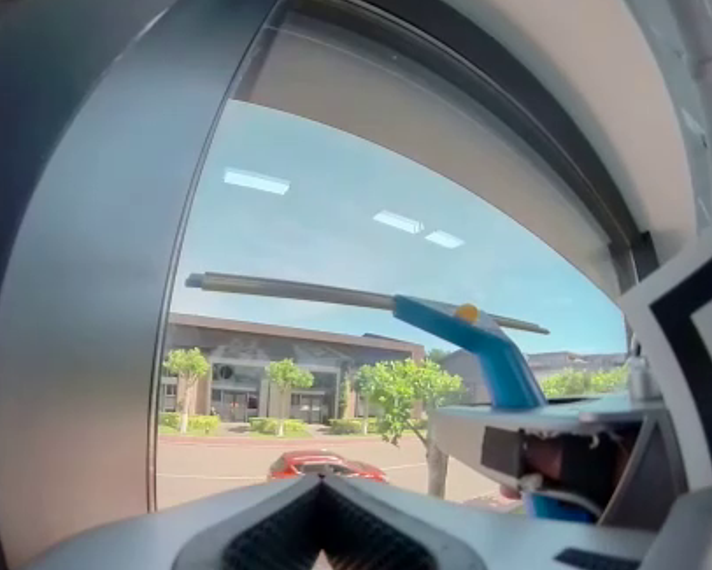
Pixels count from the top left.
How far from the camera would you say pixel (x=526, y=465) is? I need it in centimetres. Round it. 7
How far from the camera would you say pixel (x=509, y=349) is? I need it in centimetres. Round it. 14
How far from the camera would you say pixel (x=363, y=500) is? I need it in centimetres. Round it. 7
